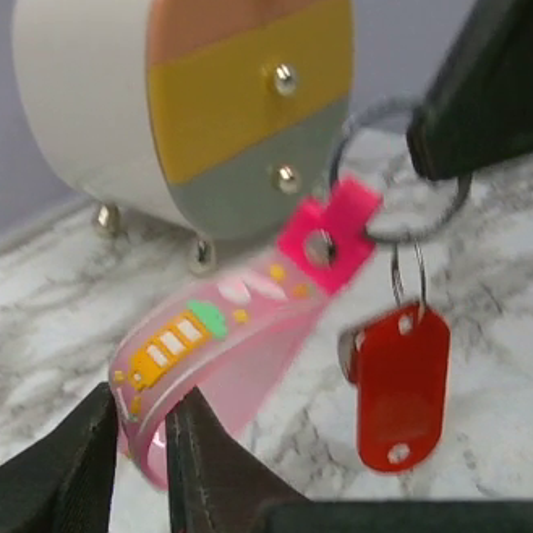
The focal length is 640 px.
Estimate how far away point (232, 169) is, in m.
0.47
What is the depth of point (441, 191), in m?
0.57
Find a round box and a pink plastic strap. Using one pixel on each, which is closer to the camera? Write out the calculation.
Round box: at (183, 49), depth ~ 40.1 cm
Pink plastic strap: at (229, 334), depth ~ 13.7 cm
Depths: 13.7 < 40.1
Closer to the camera: pink plastic strap
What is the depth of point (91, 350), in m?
0.46
